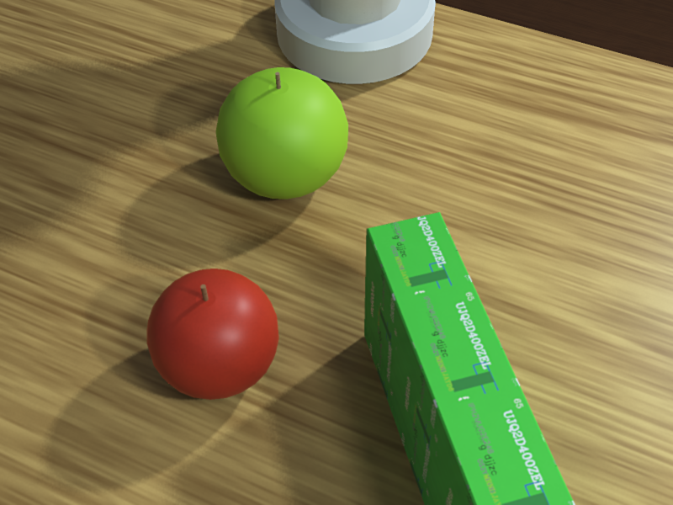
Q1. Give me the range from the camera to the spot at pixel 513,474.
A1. 347 mm.

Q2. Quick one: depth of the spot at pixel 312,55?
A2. 605 mm.

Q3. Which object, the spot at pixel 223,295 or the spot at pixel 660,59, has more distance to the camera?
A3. The spot at pixel 660,59.

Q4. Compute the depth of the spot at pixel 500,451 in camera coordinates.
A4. 353 mm.

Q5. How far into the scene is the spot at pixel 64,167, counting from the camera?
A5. 575 mm.

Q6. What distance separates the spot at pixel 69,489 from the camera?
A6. 443 mm.

